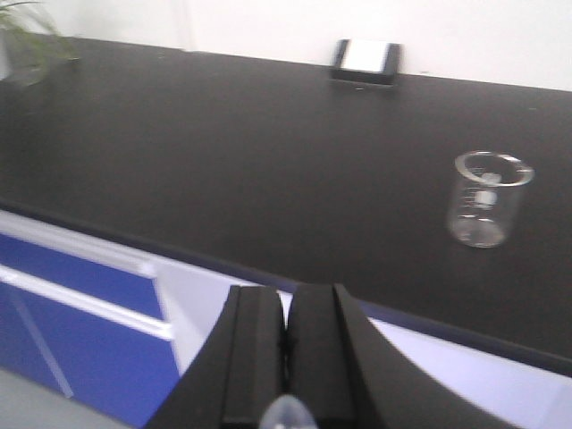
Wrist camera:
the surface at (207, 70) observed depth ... 109.2 centimetres.
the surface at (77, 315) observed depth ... 83.1 centimetres.
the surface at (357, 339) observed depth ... 9.2 centimetres.
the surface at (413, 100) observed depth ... 91.8 centimetres.
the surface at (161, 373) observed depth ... 84.0 centimetres.
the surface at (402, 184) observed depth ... 65.8 centimetres.
